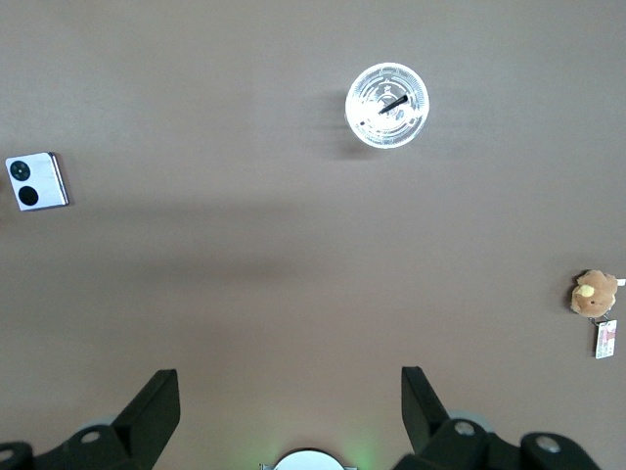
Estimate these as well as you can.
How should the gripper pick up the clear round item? Grip it gently by its rim
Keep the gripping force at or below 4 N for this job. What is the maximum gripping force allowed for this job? The maximum gripping force is 4 N.
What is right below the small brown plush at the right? A printed white tag
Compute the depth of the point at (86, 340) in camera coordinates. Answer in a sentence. Measured from the camera, the point at (86, 340) is 0.687 m away.
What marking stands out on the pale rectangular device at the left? It has two round black circles near one edge.
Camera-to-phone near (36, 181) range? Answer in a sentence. The distance from the camera to the phone near (36, 181) is 0.607 m.
